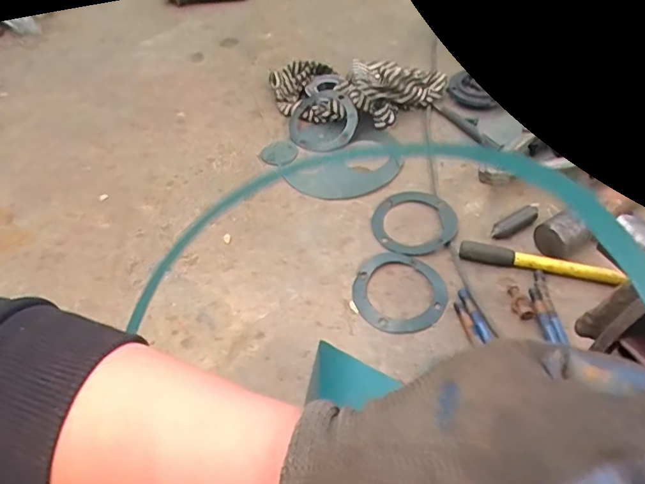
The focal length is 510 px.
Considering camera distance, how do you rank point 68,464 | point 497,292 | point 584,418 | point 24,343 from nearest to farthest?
point 584,418 → point 68,464 → point 24,343 → point 497,292

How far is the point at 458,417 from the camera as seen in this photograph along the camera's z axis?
5.81 inches

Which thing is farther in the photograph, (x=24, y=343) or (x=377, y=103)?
(x=377, y=103)

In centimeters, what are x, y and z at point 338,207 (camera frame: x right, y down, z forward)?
(3.0, -6.5, 95.4)

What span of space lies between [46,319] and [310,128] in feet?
3.222

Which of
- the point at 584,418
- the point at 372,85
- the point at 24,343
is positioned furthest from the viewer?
the point at 372,85

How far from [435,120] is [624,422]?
1.079m

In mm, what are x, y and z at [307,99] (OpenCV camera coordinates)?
(-35, -332, 1195)

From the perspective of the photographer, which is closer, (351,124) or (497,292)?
(497,292)

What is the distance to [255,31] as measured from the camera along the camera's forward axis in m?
1.413

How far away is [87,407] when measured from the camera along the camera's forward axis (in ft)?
0.639

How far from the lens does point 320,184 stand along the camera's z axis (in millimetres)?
961

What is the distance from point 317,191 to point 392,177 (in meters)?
0.160

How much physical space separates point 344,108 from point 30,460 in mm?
1033

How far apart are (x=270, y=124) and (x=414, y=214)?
0.449m

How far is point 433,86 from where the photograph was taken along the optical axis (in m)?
1.154

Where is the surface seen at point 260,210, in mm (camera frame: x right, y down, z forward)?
(-113, -57, 928)

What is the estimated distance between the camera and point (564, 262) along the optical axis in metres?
0.824

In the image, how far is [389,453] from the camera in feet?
0.481

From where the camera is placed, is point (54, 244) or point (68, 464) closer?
point (68, 464)

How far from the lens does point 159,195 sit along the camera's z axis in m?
1.027

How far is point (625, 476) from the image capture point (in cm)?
13.1

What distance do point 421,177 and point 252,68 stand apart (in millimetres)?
643
